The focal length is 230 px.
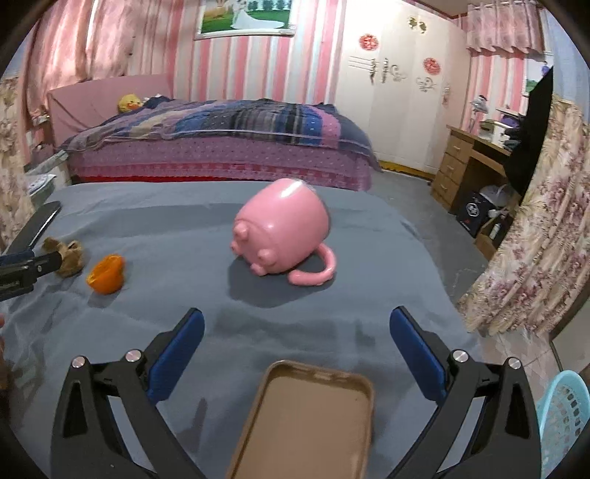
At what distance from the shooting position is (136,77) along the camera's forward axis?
5.147ft

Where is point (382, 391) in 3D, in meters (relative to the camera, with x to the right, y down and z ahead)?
(0.060, 0.103, 0.124)

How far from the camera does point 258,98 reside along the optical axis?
96.94 inches

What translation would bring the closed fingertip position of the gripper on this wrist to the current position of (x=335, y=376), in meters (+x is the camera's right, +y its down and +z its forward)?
(0.026, 0.054, 0.003)

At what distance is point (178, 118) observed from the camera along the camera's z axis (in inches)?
39.63

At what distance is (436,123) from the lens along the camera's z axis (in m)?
1.947

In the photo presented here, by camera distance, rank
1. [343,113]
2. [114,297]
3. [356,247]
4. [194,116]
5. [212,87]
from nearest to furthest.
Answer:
[114,297] < [356,247] < [194,116] < [343,113] < [212,87]

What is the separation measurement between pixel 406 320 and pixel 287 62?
3.067m

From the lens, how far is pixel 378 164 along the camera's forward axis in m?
0.985

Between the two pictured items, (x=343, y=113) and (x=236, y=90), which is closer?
(x=343, y=113)

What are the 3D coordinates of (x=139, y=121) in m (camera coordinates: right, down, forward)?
(-0.996, -0.769, 1.043)

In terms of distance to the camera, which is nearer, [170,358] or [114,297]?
[170,358]

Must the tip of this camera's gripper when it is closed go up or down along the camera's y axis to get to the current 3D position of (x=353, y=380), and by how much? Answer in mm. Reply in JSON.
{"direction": "down", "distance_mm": 57}

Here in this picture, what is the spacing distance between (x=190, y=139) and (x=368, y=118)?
1852mm

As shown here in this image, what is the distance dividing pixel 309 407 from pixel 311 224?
0.468 ft

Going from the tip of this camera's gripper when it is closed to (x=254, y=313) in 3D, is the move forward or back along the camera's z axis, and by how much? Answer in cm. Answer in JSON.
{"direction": "forward", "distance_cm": 4.2}

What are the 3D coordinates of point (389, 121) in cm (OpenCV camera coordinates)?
(99.7, -128.7, 202.7)

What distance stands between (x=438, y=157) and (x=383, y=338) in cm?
280.9

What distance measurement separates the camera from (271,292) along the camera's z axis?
0.626 ft

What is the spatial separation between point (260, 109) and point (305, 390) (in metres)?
1.285

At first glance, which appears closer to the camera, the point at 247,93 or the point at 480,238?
the point at 480,238

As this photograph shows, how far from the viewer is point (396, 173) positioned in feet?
7.419

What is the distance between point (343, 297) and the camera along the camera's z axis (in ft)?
0.637

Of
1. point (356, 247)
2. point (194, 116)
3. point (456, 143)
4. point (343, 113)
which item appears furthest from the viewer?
point (343, 113)

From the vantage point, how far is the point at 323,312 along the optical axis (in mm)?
179

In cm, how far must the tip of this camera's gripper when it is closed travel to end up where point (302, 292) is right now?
6.6

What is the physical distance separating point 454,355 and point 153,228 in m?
0.293
